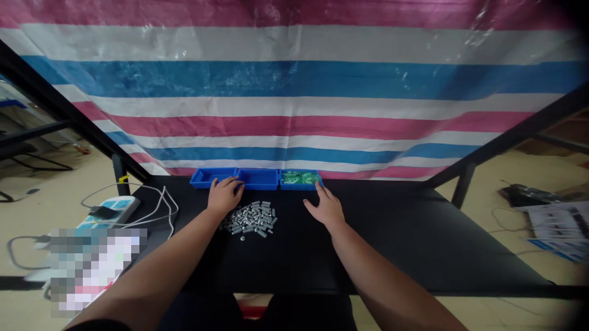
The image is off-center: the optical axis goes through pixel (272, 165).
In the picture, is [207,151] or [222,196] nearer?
[222,196]

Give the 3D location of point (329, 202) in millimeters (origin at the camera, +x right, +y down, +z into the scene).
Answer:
(167, 146, 424)

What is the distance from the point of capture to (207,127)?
37.8 centimetres

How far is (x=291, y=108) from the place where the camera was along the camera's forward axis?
33.8 cm

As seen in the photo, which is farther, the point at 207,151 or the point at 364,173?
the point at 364,173

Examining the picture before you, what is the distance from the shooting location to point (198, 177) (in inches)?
20.99

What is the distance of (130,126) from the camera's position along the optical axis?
375 millimetres

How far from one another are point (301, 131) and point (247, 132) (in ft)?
0.485

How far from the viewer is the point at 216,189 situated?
0.431 m

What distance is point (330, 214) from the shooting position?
391 millimetres

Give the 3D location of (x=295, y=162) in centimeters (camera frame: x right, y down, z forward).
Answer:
(8.1, -1.3, 51.4)

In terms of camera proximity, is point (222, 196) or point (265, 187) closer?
point (222, 196)

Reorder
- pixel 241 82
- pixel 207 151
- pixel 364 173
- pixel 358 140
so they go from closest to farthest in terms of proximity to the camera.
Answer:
pixel 241 82
pixel 358 140
pixel 207 151
pixel 364 173

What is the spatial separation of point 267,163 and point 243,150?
0.345ft

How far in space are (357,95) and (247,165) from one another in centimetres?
40.8

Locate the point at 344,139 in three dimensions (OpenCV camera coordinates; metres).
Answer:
(0.207, -0.096, 0.415)

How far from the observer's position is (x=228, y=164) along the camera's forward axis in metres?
0.535

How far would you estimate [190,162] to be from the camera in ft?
1.721

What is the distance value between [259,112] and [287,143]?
14.3 cm

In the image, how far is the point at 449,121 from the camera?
38.1 centimetres

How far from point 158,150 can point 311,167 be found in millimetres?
522

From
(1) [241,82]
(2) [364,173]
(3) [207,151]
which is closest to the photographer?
(1) [241,82]

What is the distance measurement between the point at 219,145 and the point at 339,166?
0.424 meters
